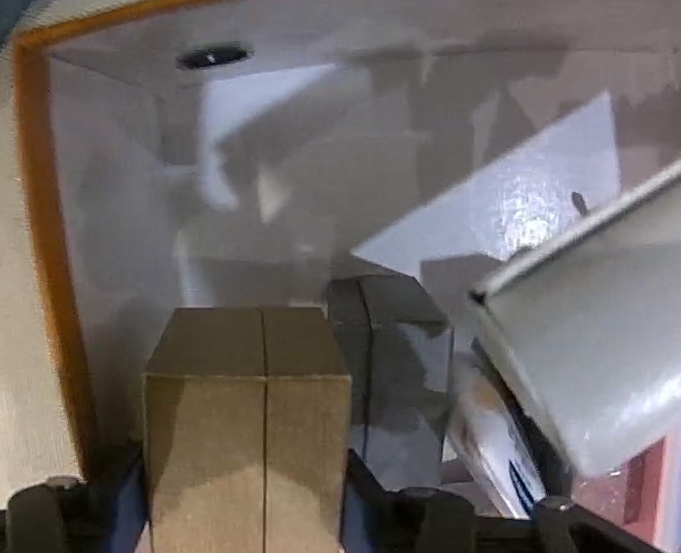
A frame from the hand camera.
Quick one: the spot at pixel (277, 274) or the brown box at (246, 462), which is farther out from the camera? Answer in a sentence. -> Out of the brown box at (246, 462) and the spot at pixel (277, 274), the one further from the camera is the spot at pixel (277, 274).
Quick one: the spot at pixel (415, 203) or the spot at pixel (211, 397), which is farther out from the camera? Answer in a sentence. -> Out of the spot at pixel (211, 397) and the spot at pixel (415, 203), the one further from the camera is the spot at pixel (415, 203).
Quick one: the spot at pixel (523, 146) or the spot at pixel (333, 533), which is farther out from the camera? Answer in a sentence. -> Out of the spot at pixel (333, 533) and the spot at pixel (523, 146), the one further from the camera is the spot at pixel (523, 146).
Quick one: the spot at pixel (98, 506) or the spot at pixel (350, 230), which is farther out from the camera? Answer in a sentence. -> Out of the spot at pixel (350, 230) and the spot at pixel (98, 506), the one further from the camera is the spot at pixel (350, 230).
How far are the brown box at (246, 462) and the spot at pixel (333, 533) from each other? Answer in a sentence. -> The segment joining the brown box at (246, 462) and the spot at pixel (333, 533) has a length of 2.3 cm.
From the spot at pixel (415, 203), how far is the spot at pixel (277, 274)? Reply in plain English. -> Straight-line distance, the spot at pixel (415, 203) to the spot at pixel (277, 274): 5.5 cm.
